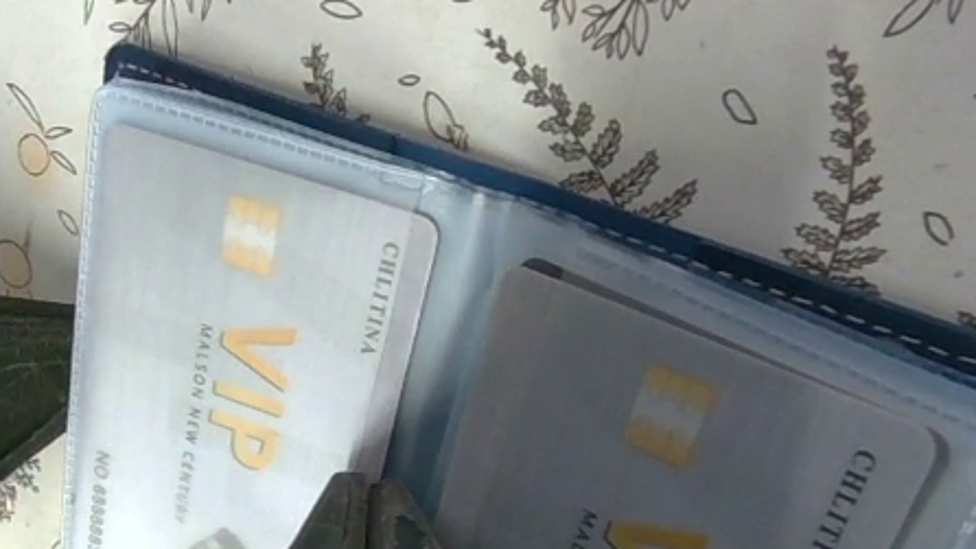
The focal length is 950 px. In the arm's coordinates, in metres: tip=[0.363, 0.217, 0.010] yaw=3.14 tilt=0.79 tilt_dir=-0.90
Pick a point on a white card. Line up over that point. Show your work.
White card: at (252, 267)
Spot straight below the gripper: (390, 485)
Gap right in the picture ≈ -0.017 m
Gap up in the picture ≈ 0.036 m
Picture right, in the arm's axes = (cos(yaw), sin(yaw)) = (cos(3.14), sin(3.14)) = (-1.000, 0.002)
Picture up, in the arm's axes = (-sin(yaw), cos(yaw)) = (-0.002, -1.000)
Move = gap right * picture right + gap up * picture up = -0.017 * (-1.000, 0.002) + 0.036 * (-0.002, -1.000) = (0.017, -0.036) m
Goal = tip + move = (0.363, 0.217) + (0.017, -0.036) = (0.380, 0.181) m
Distance to move = sqrt(0.017^2 + (-0.036)^2) = 0.040 m
Lined up before the move (within 0.02 m)? 0.040 >= 0.02, so no
